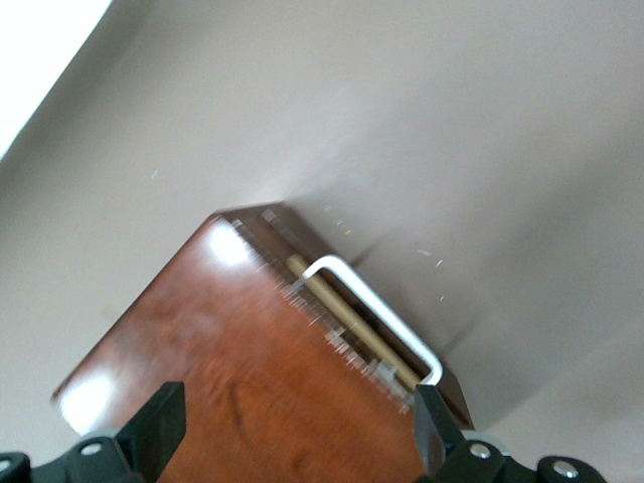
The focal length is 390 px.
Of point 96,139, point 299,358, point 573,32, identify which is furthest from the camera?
point 96,139

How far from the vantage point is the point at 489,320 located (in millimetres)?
507

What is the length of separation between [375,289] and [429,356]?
0.170 metres

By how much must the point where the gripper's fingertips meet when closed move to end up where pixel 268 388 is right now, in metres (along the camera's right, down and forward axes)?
(-0.039, 0.063, 0.175)

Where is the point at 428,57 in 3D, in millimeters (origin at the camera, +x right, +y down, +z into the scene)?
(125, -229, 472)

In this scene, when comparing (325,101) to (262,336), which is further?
(325,101)

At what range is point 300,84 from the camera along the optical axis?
19.67 inches

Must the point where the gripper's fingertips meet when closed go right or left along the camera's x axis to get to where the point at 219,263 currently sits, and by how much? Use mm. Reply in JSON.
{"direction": "left", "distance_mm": 78}

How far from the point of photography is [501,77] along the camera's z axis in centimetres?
46.2

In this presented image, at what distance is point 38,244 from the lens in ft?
1.950

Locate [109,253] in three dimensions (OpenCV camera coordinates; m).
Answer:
(-0.322, 0.011, 0.578)

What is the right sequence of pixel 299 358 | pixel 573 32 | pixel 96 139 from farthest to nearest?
pixel 96 139 → pixel 573 32 → pixel 299 358

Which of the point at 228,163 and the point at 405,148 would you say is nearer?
the point at 405,148

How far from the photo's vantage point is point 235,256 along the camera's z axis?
32.6cm

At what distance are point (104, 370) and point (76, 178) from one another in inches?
13.22

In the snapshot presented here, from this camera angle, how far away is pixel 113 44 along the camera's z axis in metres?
0.531

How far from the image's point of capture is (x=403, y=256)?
0.512m

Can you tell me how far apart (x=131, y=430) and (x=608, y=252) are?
1.775ft

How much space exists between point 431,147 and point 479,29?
0.476 ft

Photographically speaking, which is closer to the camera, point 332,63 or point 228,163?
point 332,63

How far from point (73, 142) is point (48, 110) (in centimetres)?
5.8

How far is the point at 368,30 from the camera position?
1.568 feet

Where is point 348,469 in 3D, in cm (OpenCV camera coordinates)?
(2.1, 19.6, 34.0)

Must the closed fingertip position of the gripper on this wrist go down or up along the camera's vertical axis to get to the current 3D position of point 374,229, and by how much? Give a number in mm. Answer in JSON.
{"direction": "up", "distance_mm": 83}

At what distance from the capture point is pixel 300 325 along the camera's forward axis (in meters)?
0.325

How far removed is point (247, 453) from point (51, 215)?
47.4 cm

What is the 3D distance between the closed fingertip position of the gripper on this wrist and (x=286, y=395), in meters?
0.188
